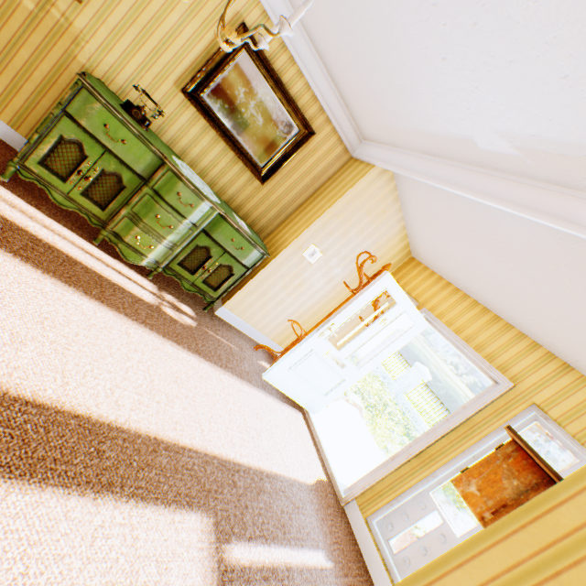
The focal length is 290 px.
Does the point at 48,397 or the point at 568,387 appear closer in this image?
the point at 48,397

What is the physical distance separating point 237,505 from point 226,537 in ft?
0.83

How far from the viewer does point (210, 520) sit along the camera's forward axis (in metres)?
1.95

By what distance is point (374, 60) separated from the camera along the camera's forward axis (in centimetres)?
265

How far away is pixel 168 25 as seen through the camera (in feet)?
9.92

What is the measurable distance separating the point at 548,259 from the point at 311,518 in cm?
312

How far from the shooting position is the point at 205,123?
3566mm

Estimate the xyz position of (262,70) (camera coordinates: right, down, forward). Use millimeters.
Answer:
(-358, -2604, 3422)

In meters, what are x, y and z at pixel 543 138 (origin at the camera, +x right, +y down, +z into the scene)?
(1.56, -0.96, 1.83)

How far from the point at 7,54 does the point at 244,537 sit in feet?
15.5

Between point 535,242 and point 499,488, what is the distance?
76.1 inches

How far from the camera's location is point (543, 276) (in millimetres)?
2564

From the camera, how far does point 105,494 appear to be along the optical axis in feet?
5.18

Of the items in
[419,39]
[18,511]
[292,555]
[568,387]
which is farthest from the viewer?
[568,387]

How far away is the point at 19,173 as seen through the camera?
2682mm

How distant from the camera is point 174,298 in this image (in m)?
3.65

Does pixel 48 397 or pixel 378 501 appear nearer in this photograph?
pixel 48 397

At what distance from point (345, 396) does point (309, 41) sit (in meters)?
4.99

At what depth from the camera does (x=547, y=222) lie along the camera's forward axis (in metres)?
2.00

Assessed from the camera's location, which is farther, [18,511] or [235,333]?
[235,333]

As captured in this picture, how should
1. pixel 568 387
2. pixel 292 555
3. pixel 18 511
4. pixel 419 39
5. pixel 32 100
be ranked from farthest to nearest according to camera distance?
pixel 32 100 → pixel 568 387 → pixel 292 555 → pixel 419 39 → pixel 18 511

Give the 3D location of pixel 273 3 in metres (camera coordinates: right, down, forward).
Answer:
(-0.21, -3.10, 3.13)

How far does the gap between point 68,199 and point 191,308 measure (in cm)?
172
